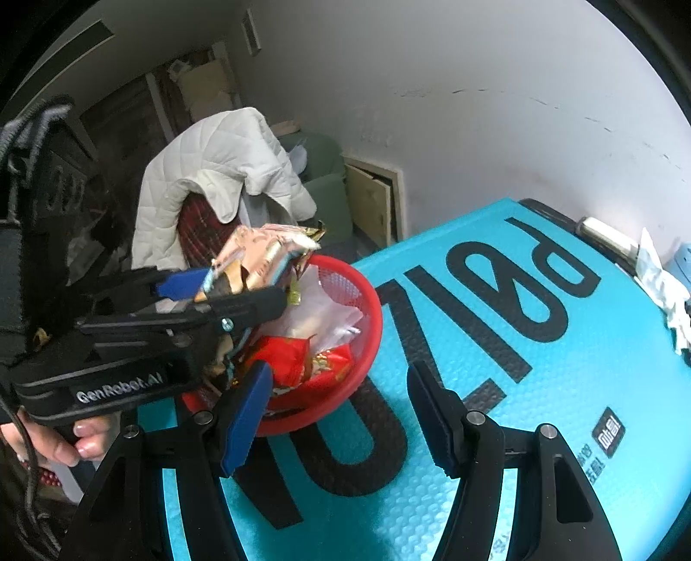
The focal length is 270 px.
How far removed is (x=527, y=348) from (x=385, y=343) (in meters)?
0.136

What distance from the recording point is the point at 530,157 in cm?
35.9

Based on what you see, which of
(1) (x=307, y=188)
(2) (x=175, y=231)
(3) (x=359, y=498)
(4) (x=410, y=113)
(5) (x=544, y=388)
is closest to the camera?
(3) (x=359, y=498)

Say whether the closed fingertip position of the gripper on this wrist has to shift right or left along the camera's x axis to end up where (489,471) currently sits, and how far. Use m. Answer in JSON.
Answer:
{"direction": "right", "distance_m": 0.039}

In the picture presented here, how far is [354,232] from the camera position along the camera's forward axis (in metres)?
1.197

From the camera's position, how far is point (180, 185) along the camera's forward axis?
1.720 feet

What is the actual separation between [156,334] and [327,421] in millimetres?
151

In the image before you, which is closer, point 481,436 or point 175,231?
point 481,436

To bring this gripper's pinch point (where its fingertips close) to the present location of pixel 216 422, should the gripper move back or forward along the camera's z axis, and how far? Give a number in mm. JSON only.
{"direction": "back", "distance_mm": 56}

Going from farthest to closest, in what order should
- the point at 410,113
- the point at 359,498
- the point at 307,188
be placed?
the point at 307,188
the point at 410,113
the point at 359,498

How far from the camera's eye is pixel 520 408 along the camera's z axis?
16.3cm

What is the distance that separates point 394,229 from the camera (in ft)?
3.161

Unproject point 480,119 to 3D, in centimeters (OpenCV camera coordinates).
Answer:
(29.5, -36.9, 40.9)

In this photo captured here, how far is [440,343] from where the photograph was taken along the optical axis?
223 mm

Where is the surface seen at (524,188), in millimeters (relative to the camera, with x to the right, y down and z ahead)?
(372, -215, 409)

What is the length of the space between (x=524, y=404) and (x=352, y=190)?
3.339 feet

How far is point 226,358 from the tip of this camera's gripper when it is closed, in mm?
66

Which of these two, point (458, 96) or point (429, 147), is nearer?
point (458, 96)

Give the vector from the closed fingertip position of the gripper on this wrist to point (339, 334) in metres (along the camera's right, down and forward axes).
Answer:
(-0.002, -0.007, 0.070)

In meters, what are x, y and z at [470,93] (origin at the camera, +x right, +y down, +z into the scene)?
(0.274, -0.423, 0.388)

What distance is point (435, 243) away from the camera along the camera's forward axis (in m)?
0.319

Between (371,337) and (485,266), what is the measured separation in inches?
7.45

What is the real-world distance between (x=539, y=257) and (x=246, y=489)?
0.398 meters

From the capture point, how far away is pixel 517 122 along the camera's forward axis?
338 millimetres

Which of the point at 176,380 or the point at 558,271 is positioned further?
the point at 558,271

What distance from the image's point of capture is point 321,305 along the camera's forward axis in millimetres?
185

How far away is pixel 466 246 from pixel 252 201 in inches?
19.39
